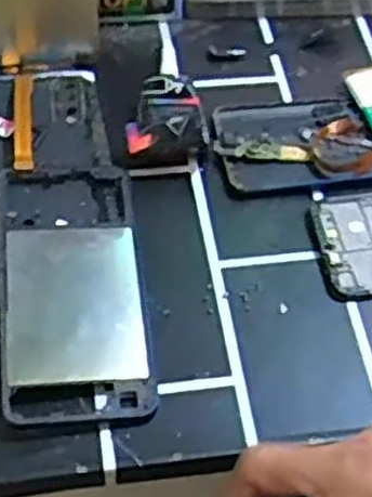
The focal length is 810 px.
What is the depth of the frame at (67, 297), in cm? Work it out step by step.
Endpoints: (81, 172), (92, 424)
Physical span ≈ 13.4 cm
Span in pixels = sqrt((92 - 81)^2 + (424 - 172)^2) = 252 px
Distance from the camera = focal length * physical span / span in pixels = 810 * 13.4 / 252 = 43.1 cm
